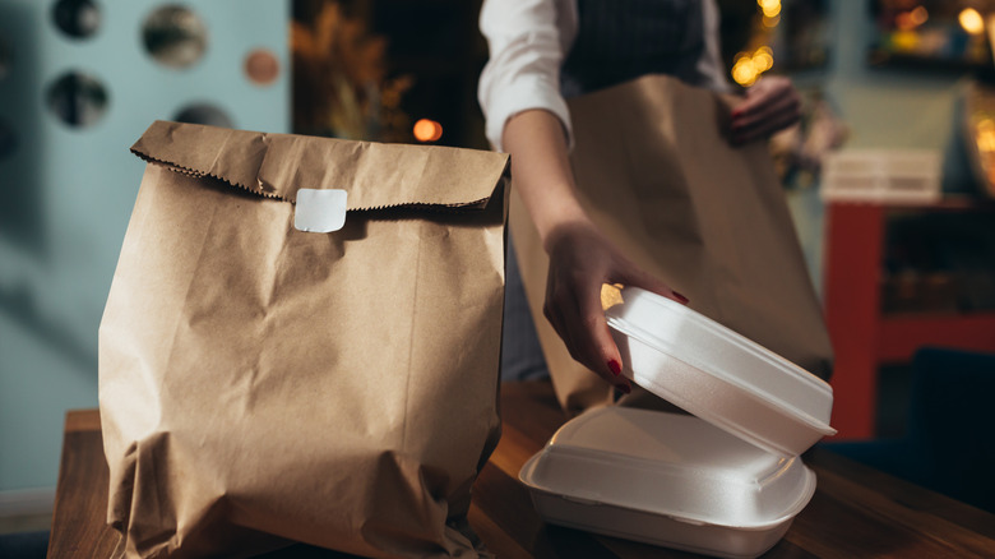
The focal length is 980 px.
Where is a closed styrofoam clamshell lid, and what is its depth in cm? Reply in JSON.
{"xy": [670, 471], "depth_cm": 70.5}
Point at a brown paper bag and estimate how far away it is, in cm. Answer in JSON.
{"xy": [683, 223], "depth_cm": 93.9}
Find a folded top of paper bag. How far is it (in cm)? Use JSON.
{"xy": [315, 170], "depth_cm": 70.5}
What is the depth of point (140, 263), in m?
0.681
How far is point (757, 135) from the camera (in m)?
1.029
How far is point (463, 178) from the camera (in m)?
0.693
